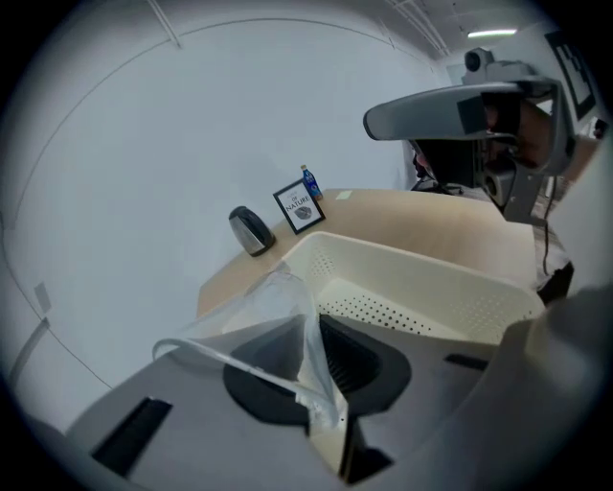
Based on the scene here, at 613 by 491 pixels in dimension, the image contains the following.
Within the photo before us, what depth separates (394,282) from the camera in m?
0.22

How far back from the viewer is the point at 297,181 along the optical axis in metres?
0.59

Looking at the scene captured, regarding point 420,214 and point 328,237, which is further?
point 420,214

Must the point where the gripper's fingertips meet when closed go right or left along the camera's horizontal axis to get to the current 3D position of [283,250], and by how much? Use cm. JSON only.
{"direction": "left", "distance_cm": 11.2}

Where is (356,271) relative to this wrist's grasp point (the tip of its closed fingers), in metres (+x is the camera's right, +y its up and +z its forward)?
(0.091, 0.000, 0.173)

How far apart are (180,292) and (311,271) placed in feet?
2.69

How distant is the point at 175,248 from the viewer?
1.911ft

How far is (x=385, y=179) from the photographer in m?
1.22

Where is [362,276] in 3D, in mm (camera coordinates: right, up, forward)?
(110, -63, 279)

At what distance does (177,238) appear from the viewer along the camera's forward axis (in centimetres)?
57.7

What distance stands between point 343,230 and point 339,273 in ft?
0.69

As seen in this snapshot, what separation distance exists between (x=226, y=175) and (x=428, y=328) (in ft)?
2.95

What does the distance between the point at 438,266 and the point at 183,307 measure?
1.09 m

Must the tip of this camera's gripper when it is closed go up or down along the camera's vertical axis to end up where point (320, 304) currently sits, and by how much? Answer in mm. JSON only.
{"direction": "down", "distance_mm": 86}

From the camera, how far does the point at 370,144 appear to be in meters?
0.99

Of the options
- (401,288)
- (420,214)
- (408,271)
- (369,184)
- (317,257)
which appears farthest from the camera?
(369,184)

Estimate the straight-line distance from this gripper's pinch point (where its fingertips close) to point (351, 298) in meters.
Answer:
0.22

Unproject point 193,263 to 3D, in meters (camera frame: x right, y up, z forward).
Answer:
(-0.606, -0.093, 0.651)

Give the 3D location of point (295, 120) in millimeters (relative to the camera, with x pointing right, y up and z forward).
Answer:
(-74, 737, 692)

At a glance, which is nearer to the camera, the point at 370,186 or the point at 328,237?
the point at 328,237

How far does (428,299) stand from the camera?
0.595 feet

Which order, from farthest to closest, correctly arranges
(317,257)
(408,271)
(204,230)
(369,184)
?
(369,184) → (204,230) → (317,257) → (408,271)

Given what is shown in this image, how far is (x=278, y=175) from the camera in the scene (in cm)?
75.8

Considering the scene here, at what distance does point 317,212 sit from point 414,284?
1.611 ft

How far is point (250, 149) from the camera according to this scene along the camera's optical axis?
638 millimetres

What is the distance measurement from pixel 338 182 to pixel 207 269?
3.283ft

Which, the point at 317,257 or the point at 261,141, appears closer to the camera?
the point at 317,257
